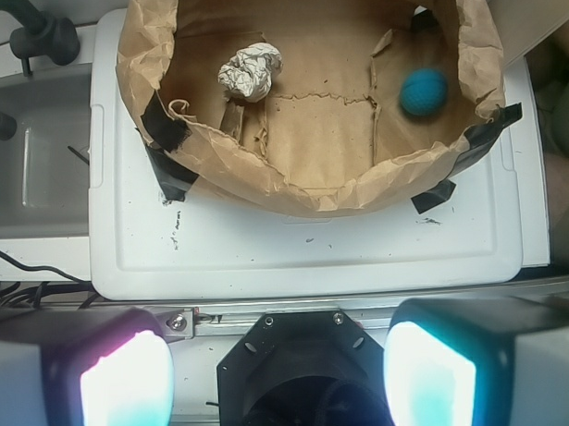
Query: Need depth of the grey tub located at (30, 152) from the camera. Roughly is fine. Use a full sentence.
Result: From the lens, the grey tub located at (30, 152) is about 31 cm away.
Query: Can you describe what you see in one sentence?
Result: I'm looking down past my gripper at a white surface with an open brown cardboard or paper container, patched with black tape, that holds a crumpled whitish wad and a textured blue ball, with a grey basin off to the left.
